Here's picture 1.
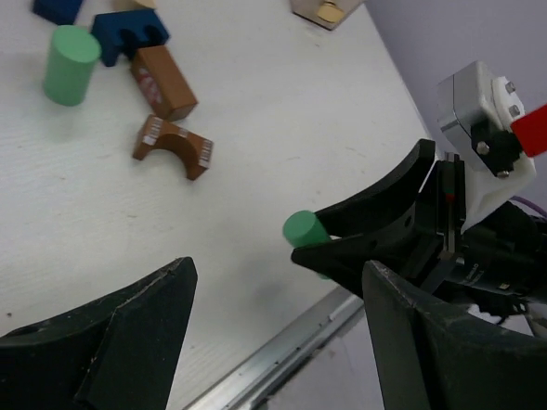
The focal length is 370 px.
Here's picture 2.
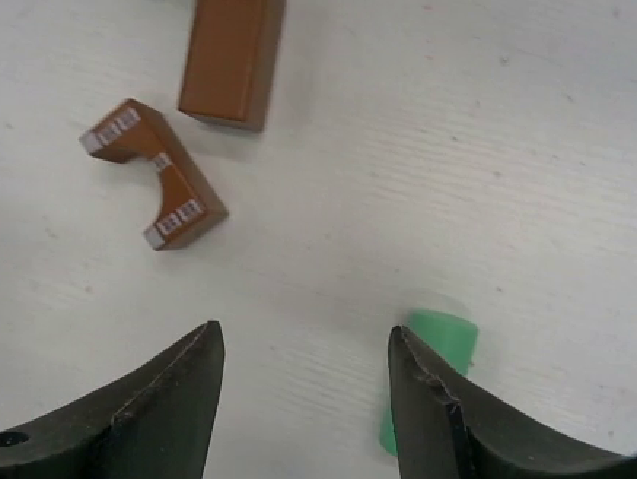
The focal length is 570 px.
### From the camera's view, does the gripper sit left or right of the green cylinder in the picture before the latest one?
right

